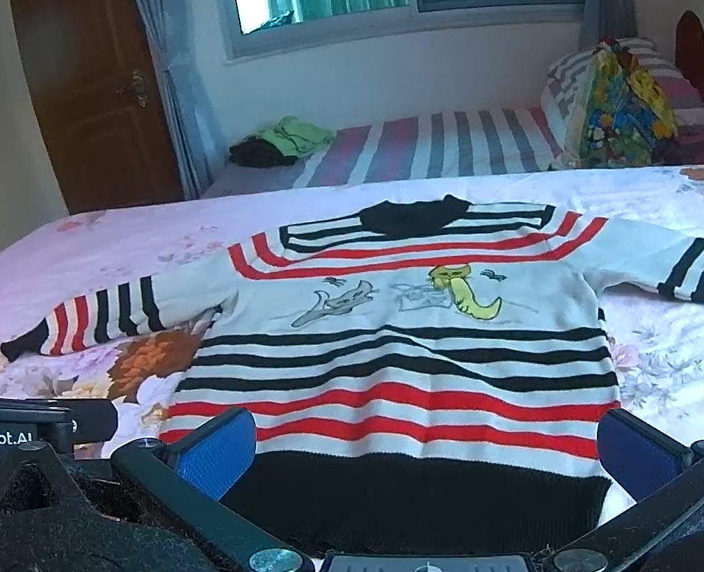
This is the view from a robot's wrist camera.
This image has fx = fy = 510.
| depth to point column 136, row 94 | 7.7 feet. |
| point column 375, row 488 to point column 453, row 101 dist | 6.8 feet. |
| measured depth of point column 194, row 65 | 7.2 feet. |
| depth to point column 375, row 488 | 1.2 feet. |
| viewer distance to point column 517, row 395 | 1.4 feet. |
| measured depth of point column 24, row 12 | 7.2 feet. |
